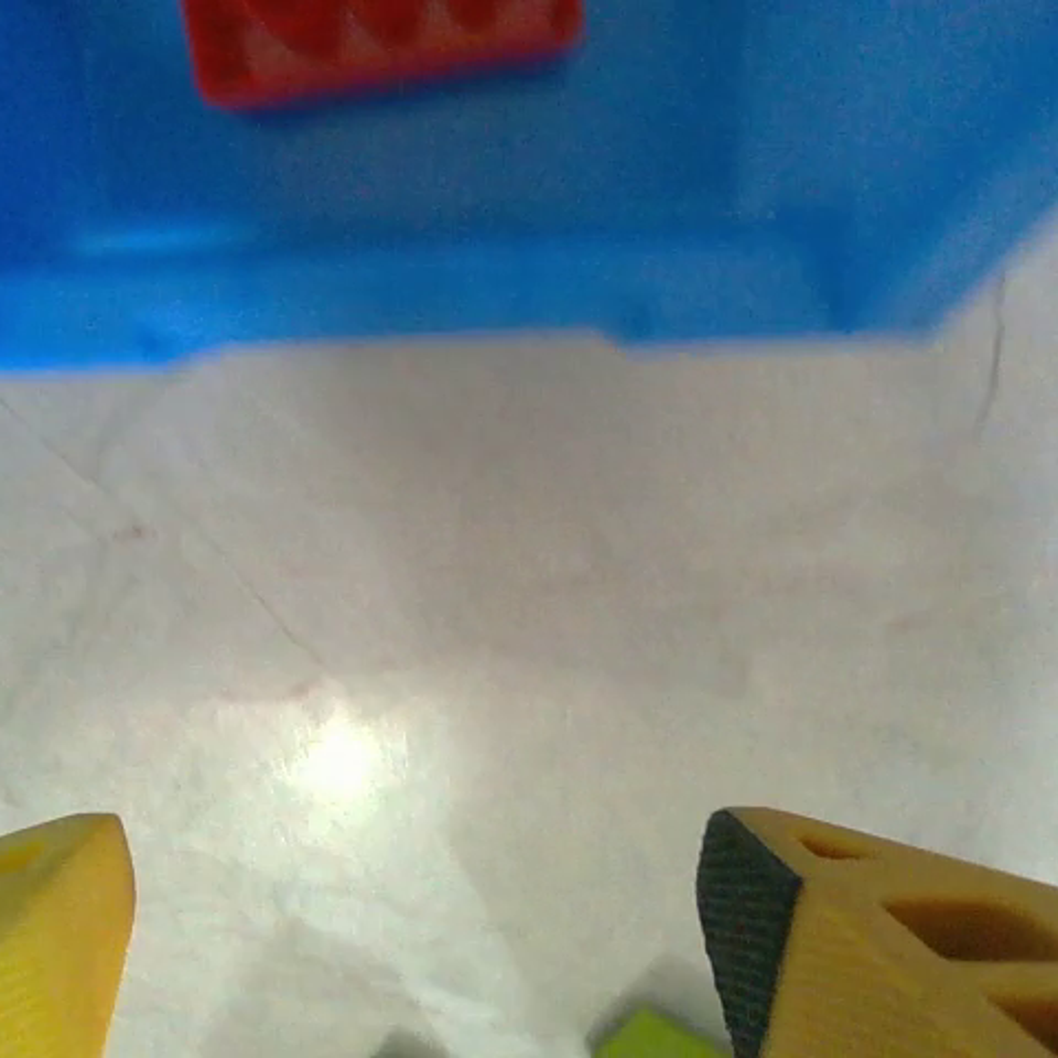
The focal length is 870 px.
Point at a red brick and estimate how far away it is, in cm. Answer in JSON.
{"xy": [382, 45], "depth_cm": 14.3}
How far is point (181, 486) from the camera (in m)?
0.197
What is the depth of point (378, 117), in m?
0.165
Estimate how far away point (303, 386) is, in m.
0.187
